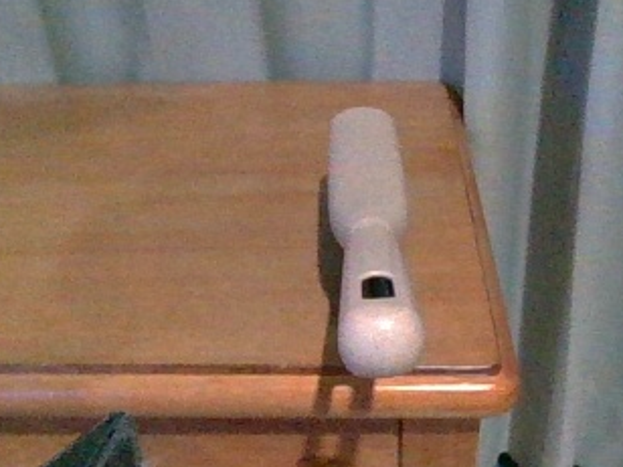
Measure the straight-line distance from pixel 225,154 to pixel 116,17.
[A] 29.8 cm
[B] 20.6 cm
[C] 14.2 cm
[B] 20.6 cm
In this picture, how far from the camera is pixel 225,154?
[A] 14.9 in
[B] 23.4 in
[B] 23.4 in
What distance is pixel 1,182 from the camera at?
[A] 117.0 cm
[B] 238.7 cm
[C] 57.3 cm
[C] 57.3 cm
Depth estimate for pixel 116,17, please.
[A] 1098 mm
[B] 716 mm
[B] 716 mm
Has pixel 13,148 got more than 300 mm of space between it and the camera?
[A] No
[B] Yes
[B] Yes
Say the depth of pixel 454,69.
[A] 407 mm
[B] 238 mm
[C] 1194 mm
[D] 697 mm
[D] 697 mm
